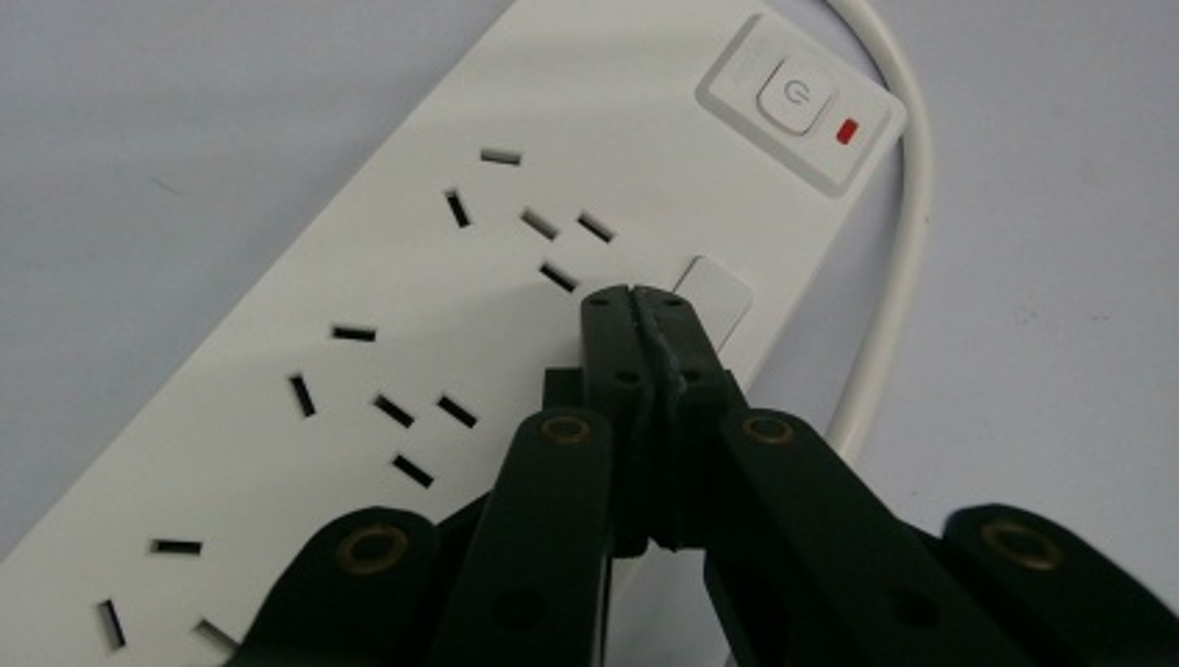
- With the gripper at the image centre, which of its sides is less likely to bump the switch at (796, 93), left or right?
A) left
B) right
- A
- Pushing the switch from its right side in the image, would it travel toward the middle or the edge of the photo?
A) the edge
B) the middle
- B
